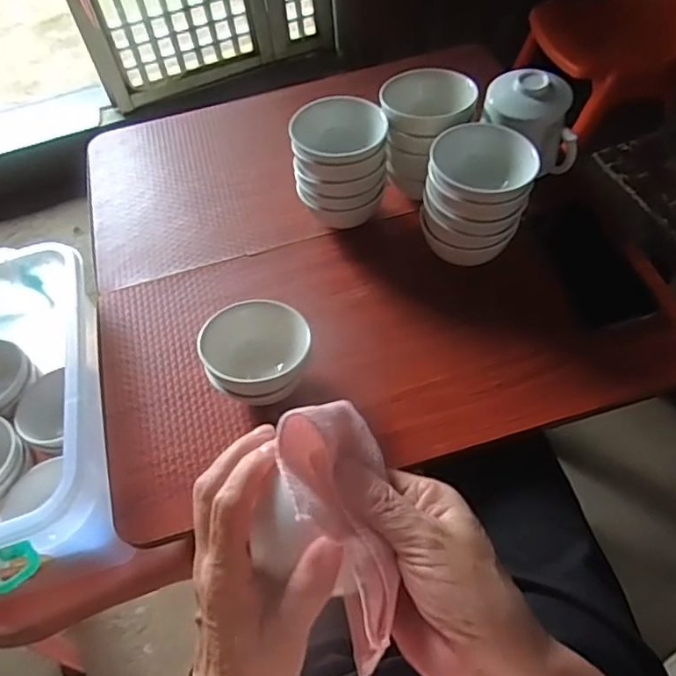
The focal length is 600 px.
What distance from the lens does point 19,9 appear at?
207.8cm

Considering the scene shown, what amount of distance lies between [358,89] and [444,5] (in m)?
0.682

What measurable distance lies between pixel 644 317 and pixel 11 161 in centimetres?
149.4

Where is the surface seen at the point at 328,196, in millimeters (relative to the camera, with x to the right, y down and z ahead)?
(-10, -147, 616)

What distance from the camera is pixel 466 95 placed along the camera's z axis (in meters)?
0.614

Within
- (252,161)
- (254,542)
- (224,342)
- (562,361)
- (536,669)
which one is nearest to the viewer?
(536,669)

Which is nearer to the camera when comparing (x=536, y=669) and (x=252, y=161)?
(x=536, y=669)

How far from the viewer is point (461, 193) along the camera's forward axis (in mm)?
538

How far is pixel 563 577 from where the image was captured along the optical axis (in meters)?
0.486

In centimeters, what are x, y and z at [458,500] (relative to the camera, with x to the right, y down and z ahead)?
(6.2, 8.3, 30.5)

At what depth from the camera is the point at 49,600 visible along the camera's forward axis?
621 millimetres

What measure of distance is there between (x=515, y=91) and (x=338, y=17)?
1.038 meters

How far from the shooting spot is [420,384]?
1.899 feet

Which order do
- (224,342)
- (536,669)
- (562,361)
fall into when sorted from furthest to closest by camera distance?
1. (562,361)
2. (224,342)
3. (536,669)

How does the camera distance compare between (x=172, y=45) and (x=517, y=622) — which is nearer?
(x=517, y=622)

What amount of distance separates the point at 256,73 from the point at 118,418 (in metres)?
1.226

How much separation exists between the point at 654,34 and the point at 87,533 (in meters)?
1.306

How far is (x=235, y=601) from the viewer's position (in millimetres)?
297

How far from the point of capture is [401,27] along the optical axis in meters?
1.419

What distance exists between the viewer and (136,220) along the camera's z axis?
0.713 meters

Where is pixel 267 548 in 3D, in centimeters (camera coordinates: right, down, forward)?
(-3.6, 10.9, 30.8)

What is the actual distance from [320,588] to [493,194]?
386 millimetres

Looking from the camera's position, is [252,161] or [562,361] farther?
[252,161]
